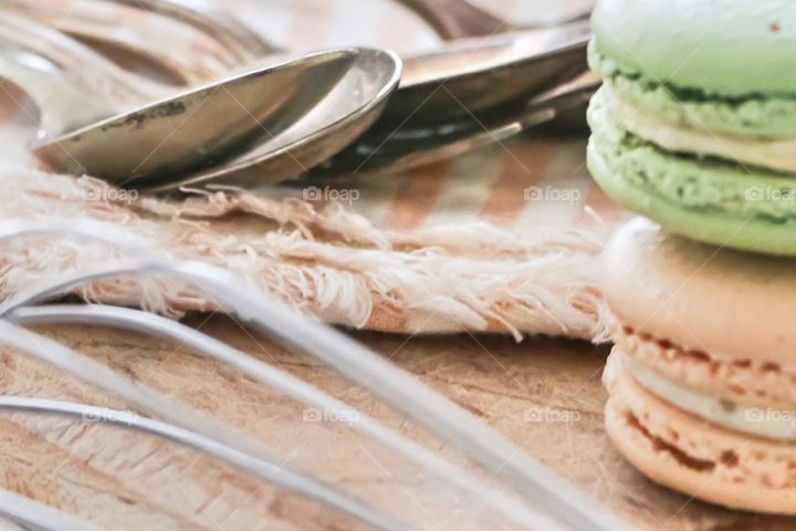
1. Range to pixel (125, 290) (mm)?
270 mm
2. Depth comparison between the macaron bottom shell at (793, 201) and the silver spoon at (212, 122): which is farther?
the silver spoon
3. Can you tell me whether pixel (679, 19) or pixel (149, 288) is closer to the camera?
pixel (679, 19)
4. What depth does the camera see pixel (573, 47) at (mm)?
307 mm
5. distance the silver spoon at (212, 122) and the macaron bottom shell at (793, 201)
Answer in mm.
105 mm
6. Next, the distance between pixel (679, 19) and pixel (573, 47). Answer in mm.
88 mm
